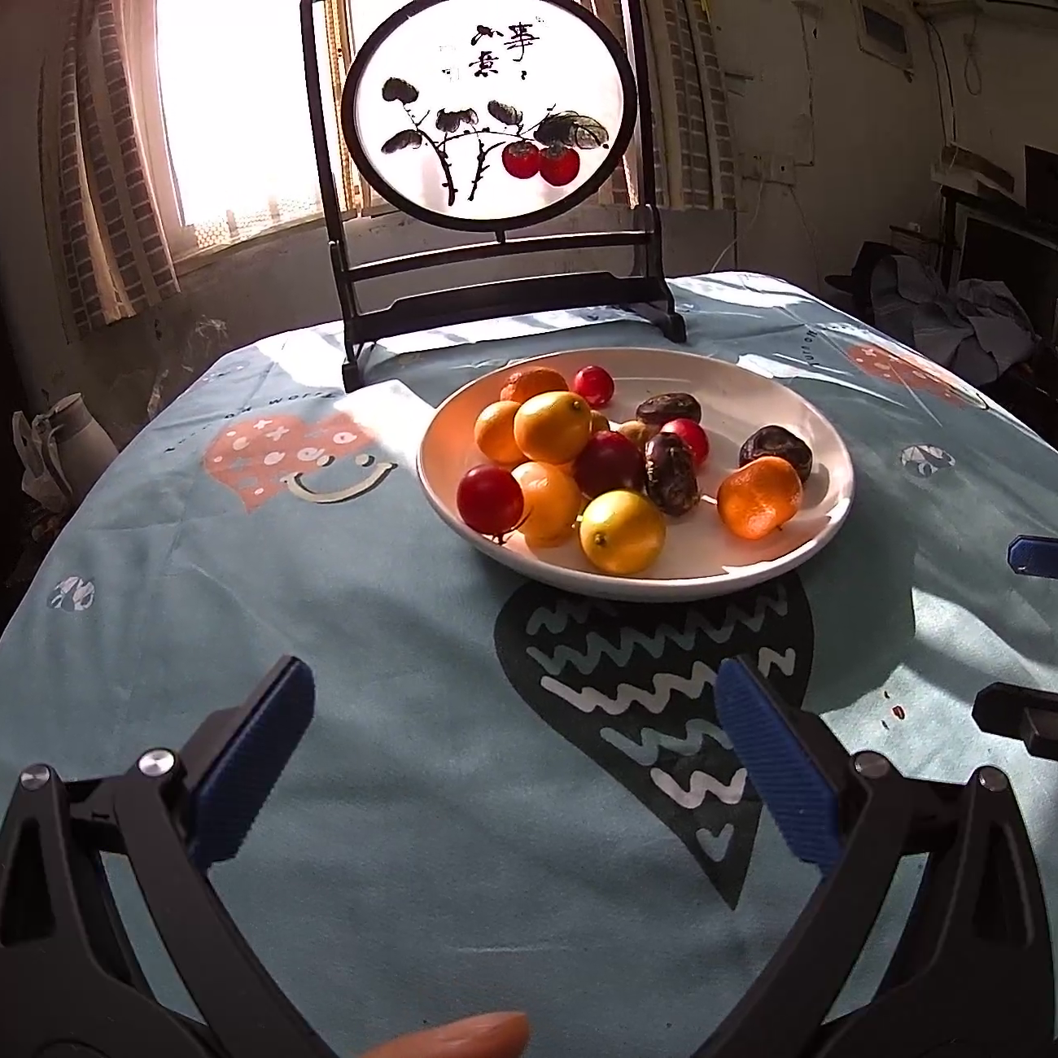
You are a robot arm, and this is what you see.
- Turn this picture upside down. Is the mandarin located at [759, 507] then on the left or right of the round painted screen?
= left
- Sorting the mandarin located at [759, 507] and the round painted screen by pixel x in ascending order, which comes first, the mandarin located at [759, 507] or the round painted screen?
= the round painted screen
- If the robot was trying to centre the plate located at [831, 522], did its aim overshoot to the right?
= no
